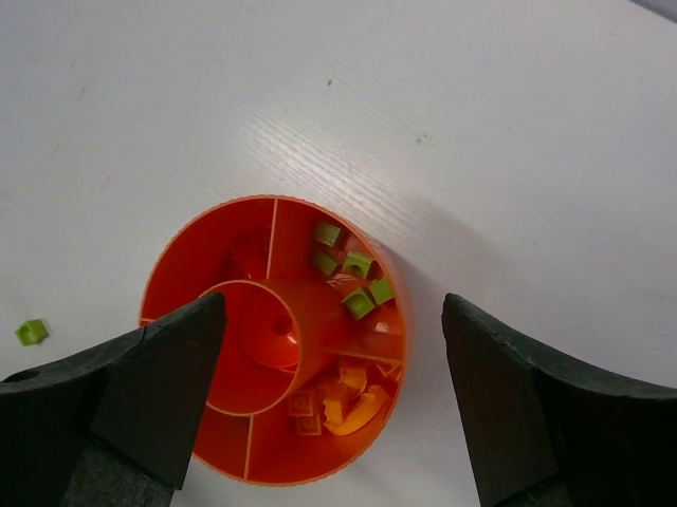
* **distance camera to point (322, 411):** 26 cm.
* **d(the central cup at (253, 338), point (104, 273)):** 19 cm.
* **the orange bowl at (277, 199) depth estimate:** 21 cm.
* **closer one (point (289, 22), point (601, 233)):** Point (601, 233).
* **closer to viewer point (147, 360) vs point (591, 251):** Point (147, 360).
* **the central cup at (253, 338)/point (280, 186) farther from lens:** Point (280, 186).
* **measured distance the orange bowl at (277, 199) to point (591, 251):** 20 cm.
